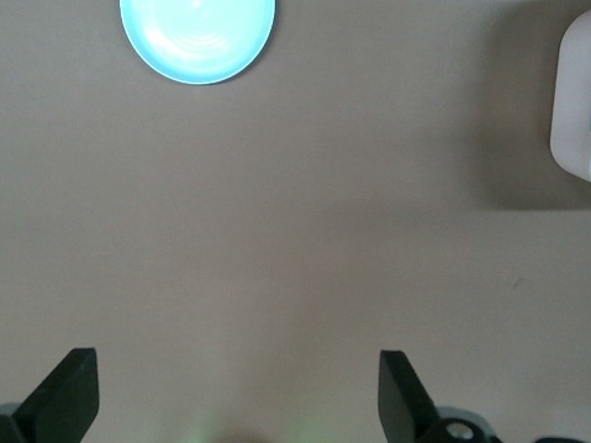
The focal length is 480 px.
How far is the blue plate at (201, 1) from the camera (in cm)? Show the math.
Real size ≈ 18.5 cm
Endpoints: (120, 1), (274, 1)
Apparent size = 274 - 120 = 154 px
Depth = focal length * real size / apparent size = 480 * 18.5 / 154 = 57.7 cm
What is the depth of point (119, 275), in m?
0.67
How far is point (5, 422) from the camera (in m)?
0.11
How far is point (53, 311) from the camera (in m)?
0.69
